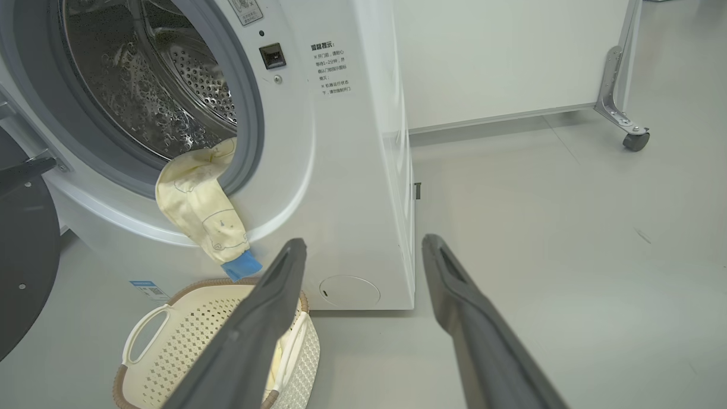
1. Can you tell how far the point at (224, 233) is from the camera?
43.3 centimetres
2. How far away does the point at (454, 59) sit from the point where this was shot?
81.4 centimetres
3. What's the range from the camera to the point at (408, 270)?
48.0 centimetres
4. Judging from the image, how far is the point at (454, 59) from the point at (408, 270)?
63.9 centimetres
